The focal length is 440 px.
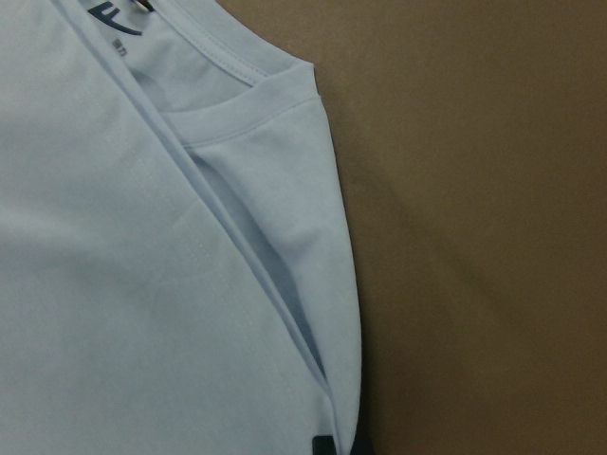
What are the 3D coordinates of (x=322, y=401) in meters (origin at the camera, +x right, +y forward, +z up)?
(0.007, 0.167, -0.067)

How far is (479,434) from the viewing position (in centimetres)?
16.8

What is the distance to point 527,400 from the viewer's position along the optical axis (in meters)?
0.168

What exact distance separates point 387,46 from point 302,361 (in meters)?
0.144

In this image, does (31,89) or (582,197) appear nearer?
(582,197)

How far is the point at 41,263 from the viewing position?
0.669 ft

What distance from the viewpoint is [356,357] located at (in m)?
0.169

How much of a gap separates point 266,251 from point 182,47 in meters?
0.110

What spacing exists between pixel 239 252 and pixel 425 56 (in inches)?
4.78

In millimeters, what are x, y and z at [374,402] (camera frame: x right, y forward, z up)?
(28, 175, -70)

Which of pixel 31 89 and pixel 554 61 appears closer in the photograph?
pixel 554 61

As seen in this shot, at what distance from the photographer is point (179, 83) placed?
212 mm

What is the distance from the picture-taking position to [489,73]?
0.632ft

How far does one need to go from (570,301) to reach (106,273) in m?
0.196

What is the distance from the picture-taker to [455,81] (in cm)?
19.4

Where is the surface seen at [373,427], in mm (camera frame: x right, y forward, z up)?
(27, 173, -79)

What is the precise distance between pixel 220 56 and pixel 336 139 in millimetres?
71

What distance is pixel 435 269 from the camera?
0.593 feet

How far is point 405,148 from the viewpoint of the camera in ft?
0.629

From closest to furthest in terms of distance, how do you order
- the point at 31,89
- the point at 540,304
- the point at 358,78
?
the point at 540,304 → the point at 358,78 → the point at 31,89

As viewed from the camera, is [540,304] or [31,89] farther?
[31,89]

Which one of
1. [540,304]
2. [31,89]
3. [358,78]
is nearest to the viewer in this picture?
[540,304]

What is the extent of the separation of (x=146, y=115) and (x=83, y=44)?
55 mm
